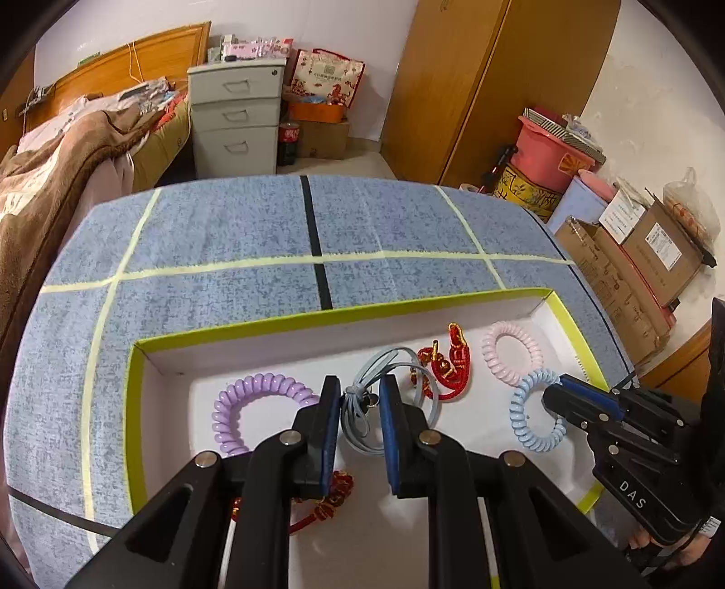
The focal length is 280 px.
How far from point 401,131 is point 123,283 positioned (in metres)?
1.423

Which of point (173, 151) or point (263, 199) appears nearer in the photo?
point (263, 199)

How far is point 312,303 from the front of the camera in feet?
0.558

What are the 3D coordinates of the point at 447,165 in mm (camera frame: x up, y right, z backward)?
(544, 328, -893)

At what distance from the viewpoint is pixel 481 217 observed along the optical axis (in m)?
0.279

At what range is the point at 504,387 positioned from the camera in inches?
6.20

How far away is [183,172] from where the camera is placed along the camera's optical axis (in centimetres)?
89.7

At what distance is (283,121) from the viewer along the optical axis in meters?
1.070

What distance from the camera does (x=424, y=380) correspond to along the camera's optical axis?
0.478 feet

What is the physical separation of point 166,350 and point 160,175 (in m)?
0.944

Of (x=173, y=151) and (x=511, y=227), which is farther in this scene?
(x=173, y=151)

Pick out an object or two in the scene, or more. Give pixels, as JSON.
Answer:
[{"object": "purple coil hair tie", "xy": [253, 408]}, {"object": "grey cord hair tie", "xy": [354, 394]}]

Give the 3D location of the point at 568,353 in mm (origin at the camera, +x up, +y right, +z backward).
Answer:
(-32, 164, -170)

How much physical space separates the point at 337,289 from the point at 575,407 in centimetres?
17.1

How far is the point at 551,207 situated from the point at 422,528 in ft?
3.785

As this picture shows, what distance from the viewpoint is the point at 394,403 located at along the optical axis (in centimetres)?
9.5

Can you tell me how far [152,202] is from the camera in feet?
0.652
